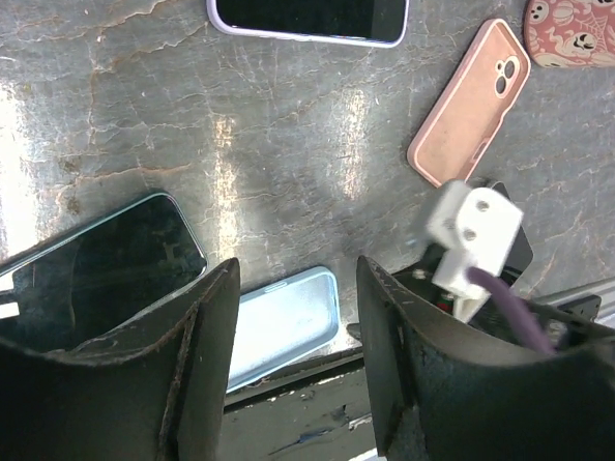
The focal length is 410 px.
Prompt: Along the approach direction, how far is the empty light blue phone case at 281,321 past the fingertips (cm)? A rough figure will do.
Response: 7 cm

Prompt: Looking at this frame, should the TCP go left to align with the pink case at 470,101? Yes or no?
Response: no

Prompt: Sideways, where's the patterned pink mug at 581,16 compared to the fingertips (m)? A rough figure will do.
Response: 0.23 m right

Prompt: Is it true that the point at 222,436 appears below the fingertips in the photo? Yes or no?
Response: yes

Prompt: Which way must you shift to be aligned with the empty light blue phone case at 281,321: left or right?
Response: left

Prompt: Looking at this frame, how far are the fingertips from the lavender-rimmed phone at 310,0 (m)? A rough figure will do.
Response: 0.20 m

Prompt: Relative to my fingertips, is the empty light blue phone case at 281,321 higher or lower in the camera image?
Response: lower

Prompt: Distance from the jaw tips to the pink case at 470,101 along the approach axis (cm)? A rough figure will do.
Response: 24 cm

